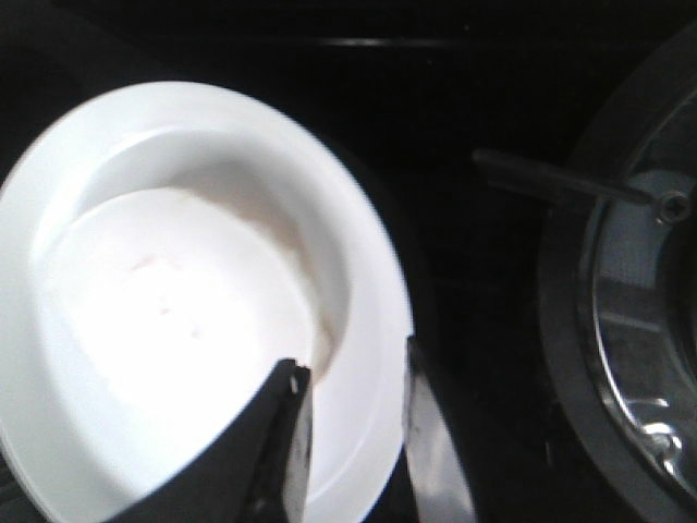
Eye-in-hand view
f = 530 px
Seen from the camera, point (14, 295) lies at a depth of two hundred twenty-two millimetres.
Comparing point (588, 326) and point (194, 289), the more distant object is point (194, 289).
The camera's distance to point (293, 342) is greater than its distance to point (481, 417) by one hundred nine millimetres.
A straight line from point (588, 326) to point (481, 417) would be eighty-seven millimetres long.
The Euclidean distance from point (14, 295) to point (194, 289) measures eighty-one millimetres.
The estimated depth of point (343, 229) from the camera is one hundred seventy-three millimetres.
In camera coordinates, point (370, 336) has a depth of one hundred seventy-six millimetres.
